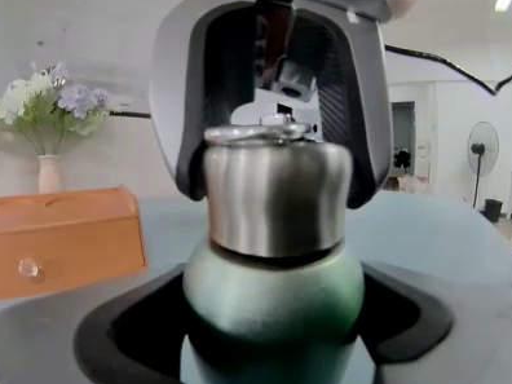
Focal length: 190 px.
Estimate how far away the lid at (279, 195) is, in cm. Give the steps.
Physical size ~ 4.5 cm
Endpoints: (275, 124), (283, 257)
Size in pixels = sqrt((283 - 275)**2 + (257 - 124)**2) = 133 px
Depth = focal length * physical size / size in pixels = 190 * 4.5 / 133 = 6.4 cm
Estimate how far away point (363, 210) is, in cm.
44.9
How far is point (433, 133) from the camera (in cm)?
239.9
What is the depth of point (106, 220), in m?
0.168
